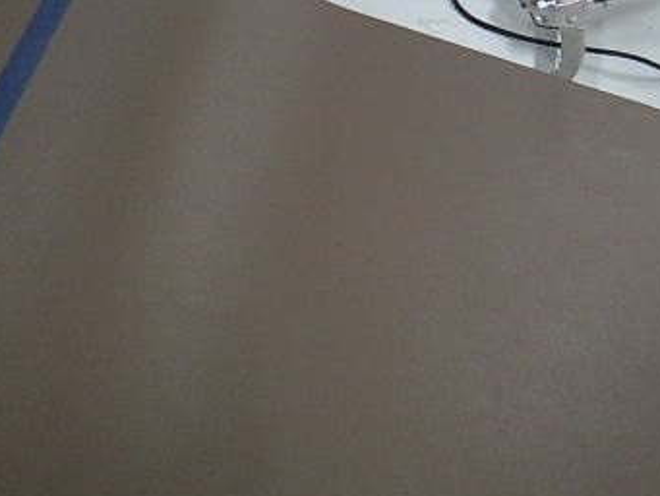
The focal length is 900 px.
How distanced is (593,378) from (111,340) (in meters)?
0.158

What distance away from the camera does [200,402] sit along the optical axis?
0.267 meters

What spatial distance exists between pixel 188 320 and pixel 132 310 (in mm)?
17

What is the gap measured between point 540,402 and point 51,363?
0.153 m

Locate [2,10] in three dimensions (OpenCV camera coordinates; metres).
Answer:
(-0.116, -0.084, 0.330)

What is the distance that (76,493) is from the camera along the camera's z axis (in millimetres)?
245

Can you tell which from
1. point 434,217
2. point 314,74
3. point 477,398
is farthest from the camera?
point 314,74

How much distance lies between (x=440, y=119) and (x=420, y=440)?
0.134 m

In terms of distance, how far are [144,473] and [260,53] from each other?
6.64 inches

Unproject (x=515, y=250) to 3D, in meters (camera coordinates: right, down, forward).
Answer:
(0.068, 0.001, 0.325)

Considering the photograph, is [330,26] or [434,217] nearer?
[434,217]

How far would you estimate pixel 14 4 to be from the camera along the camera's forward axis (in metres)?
0.333

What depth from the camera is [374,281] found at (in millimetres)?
303

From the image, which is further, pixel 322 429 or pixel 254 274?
pixel 254 274

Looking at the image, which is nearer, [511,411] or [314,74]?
[511,411]

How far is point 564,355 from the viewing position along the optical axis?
0.305 m

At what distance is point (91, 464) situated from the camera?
25.0 centimetres

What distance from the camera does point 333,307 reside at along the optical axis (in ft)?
0.965

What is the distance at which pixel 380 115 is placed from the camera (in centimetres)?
34.5

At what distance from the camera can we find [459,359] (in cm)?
29.4

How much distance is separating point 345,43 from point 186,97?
0.072m

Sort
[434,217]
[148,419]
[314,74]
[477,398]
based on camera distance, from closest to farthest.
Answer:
1. [148,419]
2. [477,398]
3. [434,217]
4. [314,74]

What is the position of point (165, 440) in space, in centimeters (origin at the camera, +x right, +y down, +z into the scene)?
(-4.6, 5.4, 25.8)
